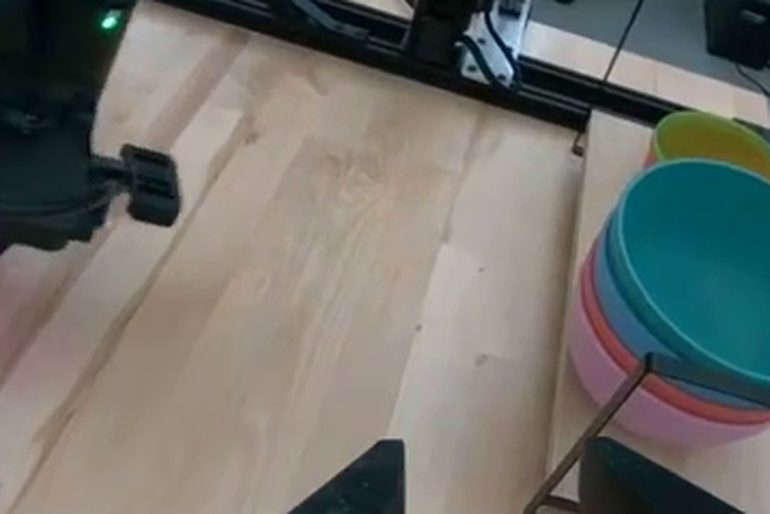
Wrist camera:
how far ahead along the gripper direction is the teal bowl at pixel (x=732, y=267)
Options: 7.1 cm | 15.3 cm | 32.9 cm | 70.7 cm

32.9 cm

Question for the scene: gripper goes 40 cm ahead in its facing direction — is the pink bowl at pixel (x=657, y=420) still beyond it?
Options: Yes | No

No

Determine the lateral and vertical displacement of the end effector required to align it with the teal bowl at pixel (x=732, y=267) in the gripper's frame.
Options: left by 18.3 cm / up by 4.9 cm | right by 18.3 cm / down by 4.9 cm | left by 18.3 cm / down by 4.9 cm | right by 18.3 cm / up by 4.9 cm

right by 18.3 cm / down by 4.9 cm

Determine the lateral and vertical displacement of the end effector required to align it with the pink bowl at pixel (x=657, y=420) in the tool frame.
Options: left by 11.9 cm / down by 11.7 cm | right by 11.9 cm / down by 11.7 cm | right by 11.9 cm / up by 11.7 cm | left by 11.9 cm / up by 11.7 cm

right by 11.9 cm / down by 11.7 cm

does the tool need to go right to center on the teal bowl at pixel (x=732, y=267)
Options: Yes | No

Yes

